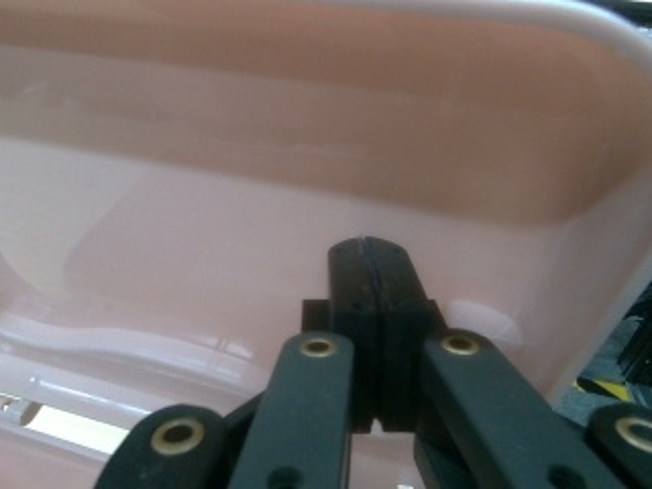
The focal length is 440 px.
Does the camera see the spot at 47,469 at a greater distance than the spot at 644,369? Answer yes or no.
No
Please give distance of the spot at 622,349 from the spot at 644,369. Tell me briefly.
The 3D distance between the spot at 622,349 and the spot at 644,369 comes to 11.6 cm.
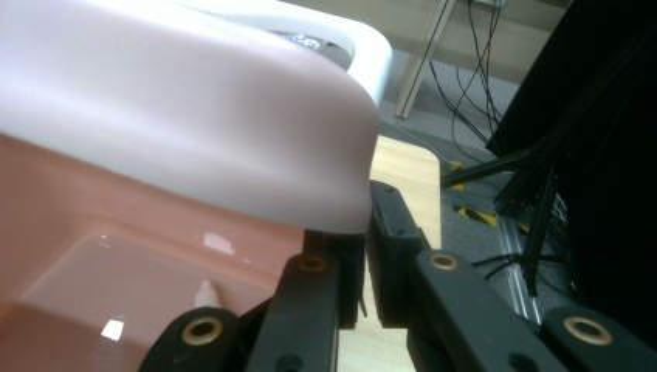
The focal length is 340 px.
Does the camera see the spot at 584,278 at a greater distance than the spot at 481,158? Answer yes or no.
No
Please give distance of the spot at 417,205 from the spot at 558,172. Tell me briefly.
The 3D distance between the spot at 417,205 and the spot at 558,172 comes to 98.2 cm.
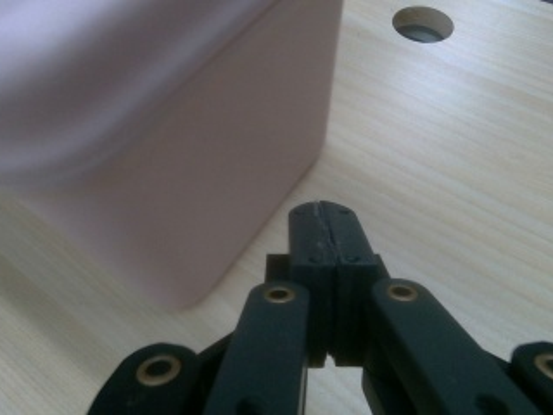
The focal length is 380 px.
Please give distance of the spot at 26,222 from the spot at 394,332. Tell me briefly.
The 3D distance between the spot at 26,222 and the spot at 394,332 comes to 24.4 cm.
